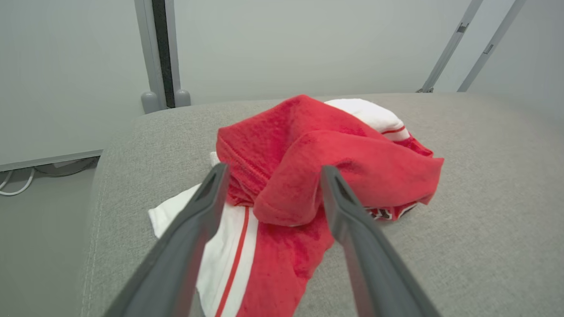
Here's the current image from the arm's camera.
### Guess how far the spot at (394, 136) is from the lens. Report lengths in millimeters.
227

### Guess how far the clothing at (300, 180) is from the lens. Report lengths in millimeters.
131

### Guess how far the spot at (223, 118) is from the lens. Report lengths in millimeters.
337

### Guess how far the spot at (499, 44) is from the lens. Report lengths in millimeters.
798

